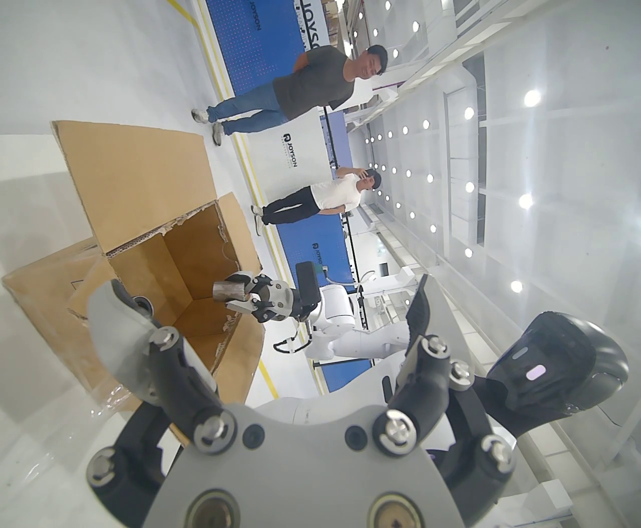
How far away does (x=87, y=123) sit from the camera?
0.674 ft

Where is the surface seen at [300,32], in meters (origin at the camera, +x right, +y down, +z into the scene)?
(-0.065, -2.436, 2.340)

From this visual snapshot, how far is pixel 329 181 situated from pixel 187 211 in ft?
8.887

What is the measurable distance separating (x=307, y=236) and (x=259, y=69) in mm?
1984

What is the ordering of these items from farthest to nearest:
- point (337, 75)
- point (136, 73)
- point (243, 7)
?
1. point (243, 7)
2. point (337, 75)
3. point (136, 73)

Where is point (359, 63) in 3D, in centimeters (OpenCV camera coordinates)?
(40.6, -155.9, 175.5)

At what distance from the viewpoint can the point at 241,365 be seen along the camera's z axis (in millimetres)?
459

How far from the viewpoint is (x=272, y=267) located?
3.365 meters

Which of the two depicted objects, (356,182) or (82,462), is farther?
(356,182)

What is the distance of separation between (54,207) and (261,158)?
114.60 inches

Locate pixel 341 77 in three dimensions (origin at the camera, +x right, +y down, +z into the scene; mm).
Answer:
(279, -1512, 1839)

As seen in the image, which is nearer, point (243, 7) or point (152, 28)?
point (152, 28)

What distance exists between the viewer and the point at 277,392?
2.667m

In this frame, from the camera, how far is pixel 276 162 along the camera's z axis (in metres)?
2.936

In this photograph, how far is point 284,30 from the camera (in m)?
2.337

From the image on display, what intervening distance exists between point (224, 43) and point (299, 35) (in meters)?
0.797

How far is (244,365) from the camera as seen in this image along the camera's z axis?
47.2 cm

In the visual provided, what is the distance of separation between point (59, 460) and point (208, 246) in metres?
0.408

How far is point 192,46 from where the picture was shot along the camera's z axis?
2133 mm

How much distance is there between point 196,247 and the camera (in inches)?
21.13

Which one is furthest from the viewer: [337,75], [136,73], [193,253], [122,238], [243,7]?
[243,7]

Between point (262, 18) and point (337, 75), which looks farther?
point (262, 18)

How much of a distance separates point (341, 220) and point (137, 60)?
8.062ft
